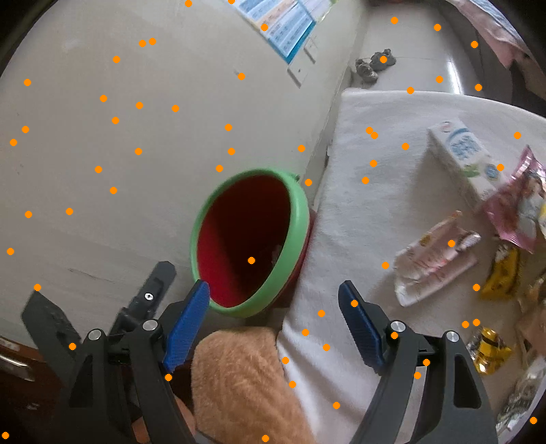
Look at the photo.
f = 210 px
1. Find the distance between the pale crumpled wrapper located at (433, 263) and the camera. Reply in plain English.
The z-distance from the camera to the pale crumpled wrapper located at (433, 263) is 6.2 inches.
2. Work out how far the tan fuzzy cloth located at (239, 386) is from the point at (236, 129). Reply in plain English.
The tan fuzzy cloth located at (239, 386) and the point at (236, 129) sit about 21.8 inches from each other.
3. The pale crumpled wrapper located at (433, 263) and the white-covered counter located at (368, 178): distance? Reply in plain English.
distance from the pale crumpled wrapper located at (433, 263) to the white-covered counter located at (368, 178) is roughly 5.4 inches
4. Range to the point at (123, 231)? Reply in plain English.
From the lens, the point at (123, 231) is about 14.4 inches away.
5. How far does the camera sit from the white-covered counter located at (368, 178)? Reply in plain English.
From the viewpoint of this photo, the white-covered counter located at (368, 178) is 9.8 inches away.
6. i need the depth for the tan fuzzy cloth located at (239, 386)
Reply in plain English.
From the viewpoint of this photo, the tan fuzzy cloth located at (239, 386) is 7.7 inches away.
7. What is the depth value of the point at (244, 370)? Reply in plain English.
The distance from the camera to the point at (244, 370) is 8.3 inches.
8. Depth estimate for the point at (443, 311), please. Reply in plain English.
The range from the camera to the point at (443, 311) is 6.1 inches.
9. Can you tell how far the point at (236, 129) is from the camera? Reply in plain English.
Judging by eye, the point at (236, 129) is 20.0 inches from the camera.
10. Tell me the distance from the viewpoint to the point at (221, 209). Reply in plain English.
The range from the camera to the point at (221, 209) is 16.3 inches.
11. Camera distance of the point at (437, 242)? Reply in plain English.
Relative to the camera, the point at (437, 242) sits at a depth of 6.2 inches.
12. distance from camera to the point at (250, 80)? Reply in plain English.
The picture puts the point at (250, 80) at a depth of 19.0 inches.
